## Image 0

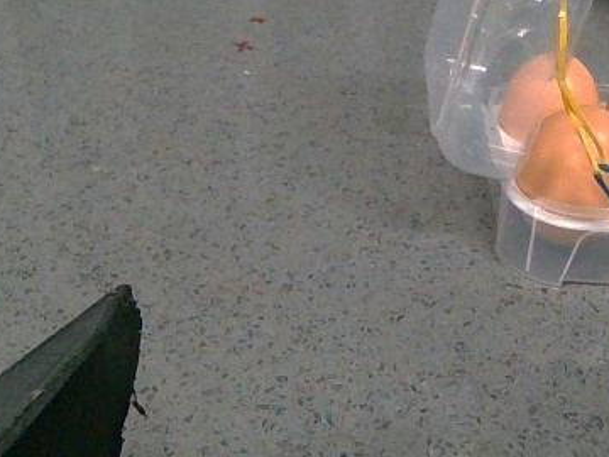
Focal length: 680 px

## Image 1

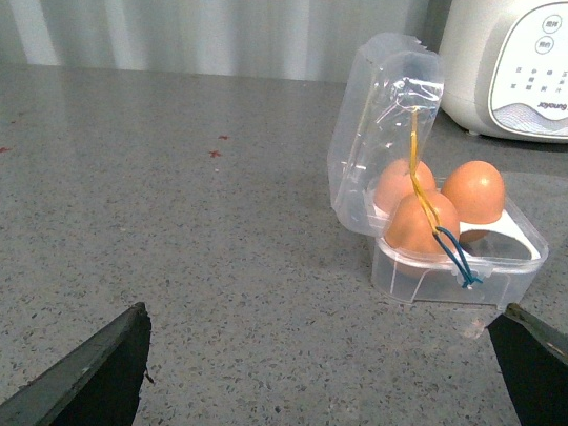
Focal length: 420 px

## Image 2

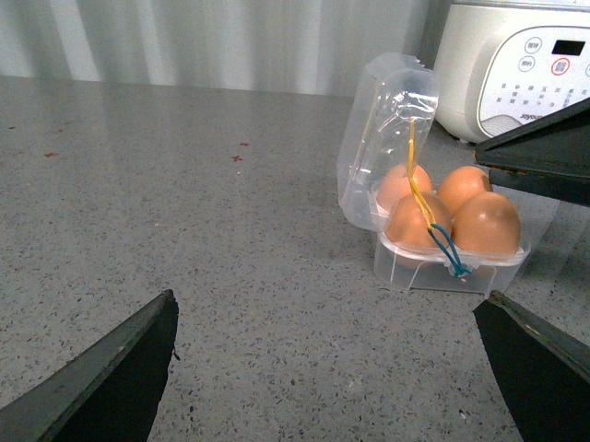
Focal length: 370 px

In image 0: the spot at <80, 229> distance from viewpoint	27.1 cm
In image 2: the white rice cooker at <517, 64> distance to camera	41.5 cm
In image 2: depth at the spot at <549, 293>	25.4 cm
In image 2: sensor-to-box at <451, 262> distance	22.5 cm
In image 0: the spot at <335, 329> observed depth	22.9 cm
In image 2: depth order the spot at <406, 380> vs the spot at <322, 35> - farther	The spot at <322, 35>
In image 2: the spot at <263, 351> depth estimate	20.0 cm
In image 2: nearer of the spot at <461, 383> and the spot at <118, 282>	The spot at <461, 383>
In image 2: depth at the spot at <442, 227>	23.0 cm
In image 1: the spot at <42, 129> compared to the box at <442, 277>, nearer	The box at <442, 277>
